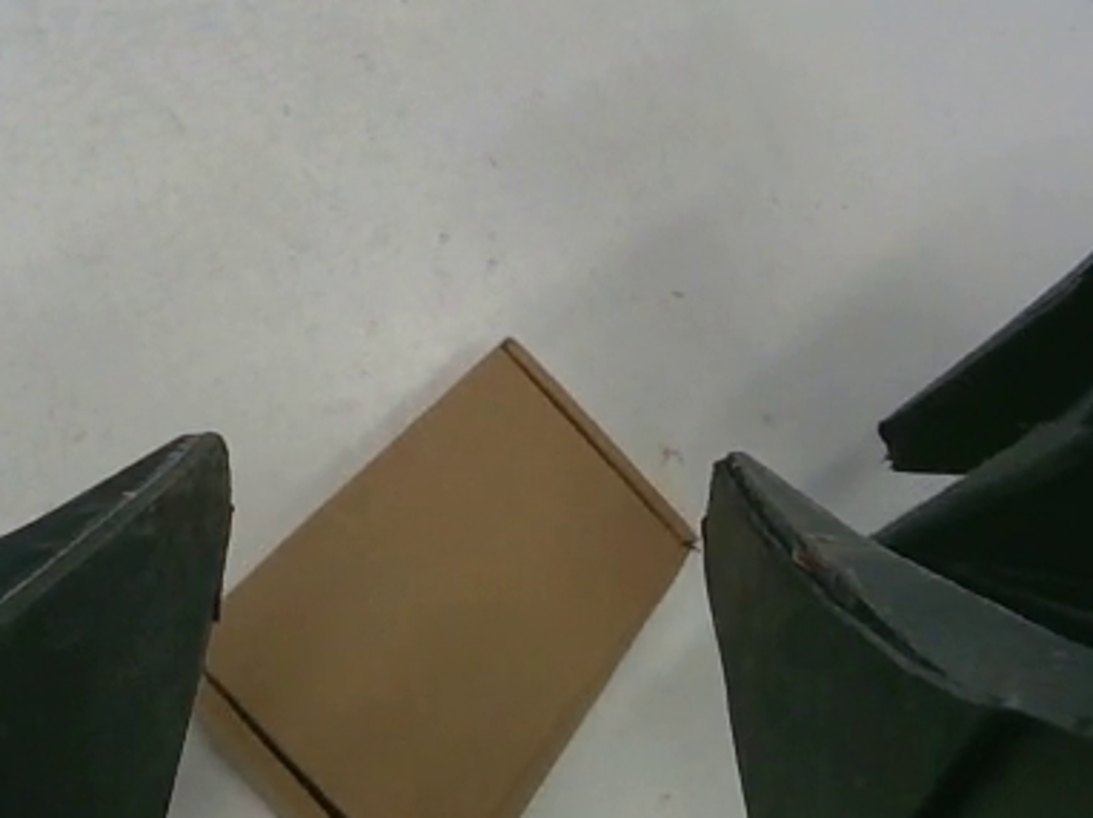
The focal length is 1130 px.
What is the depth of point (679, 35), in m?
0.45
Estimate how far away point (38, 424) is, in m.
0.29
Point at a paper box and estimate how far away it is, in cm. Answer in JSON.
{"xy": [453, 630], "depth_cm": 29.4}
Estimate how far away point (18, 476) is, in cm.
28.1
